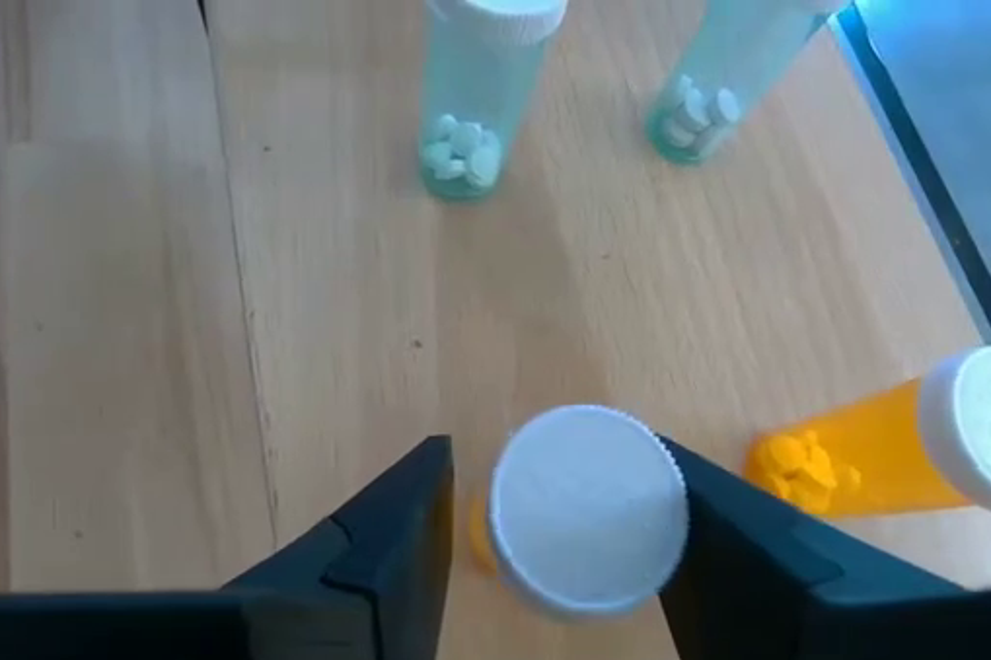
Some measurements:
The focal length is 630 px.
The white cap located at x=587, y=495 lies at roughly 8 cm from the camera.
In reality, the white cap located at x=587, y=495 is 3 cm wide.
